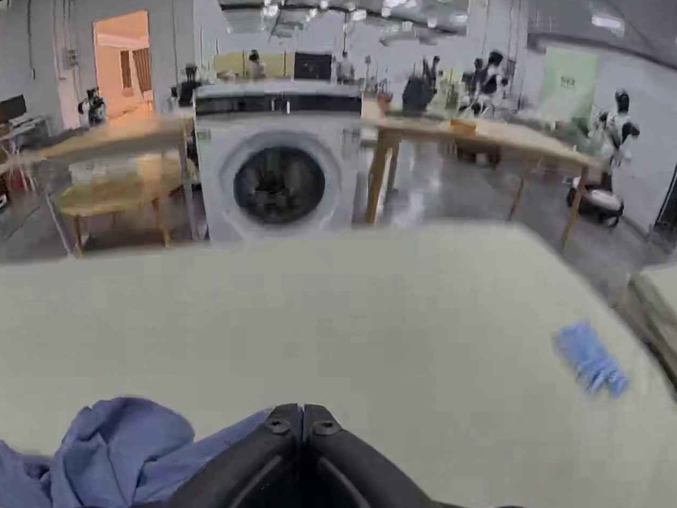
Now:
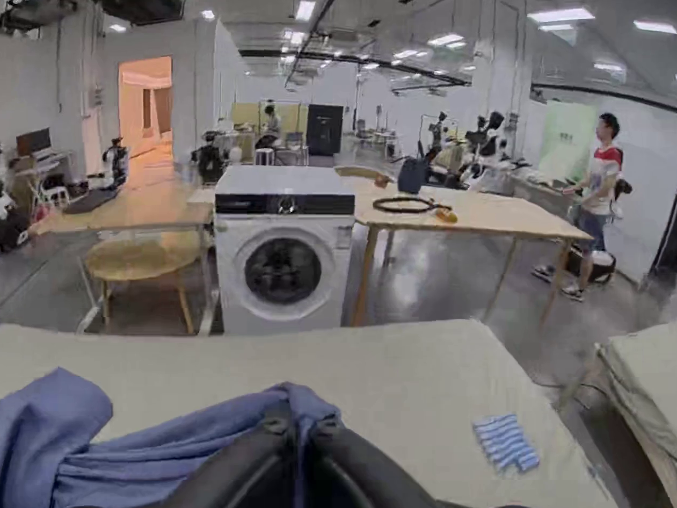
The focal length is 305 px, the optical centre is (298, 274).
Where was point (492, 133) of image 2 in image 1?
[492, 72]
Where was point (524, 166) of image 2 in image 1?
[526, 106]
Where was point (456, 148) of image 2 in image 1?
[451, 92]
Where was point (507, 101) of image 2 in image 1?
[504, 46]
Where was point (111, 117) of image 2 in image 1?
[88, 77]
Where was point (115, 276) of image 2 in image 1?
[88, 211]
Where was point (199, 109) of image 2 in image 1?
[180, 60]
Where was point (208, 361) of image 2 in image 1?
[192, 271]
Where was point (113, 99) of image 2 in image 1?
[88, 60]
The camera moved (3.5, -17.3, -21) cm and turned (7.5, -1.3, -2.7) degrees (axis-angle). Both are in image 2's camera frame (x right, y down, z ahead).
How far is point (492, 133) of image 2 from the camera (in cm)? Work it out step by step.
In image 1: (492, 72)
Lens distortion: too large to triangulate
Estimated depth ≈ 320.7 cm
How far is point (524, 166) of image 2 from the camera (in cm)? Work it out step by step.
In image 1: (526, 106)
Lens distortion: too large to triangulate
Estimated depth ≈ 329.1 cm
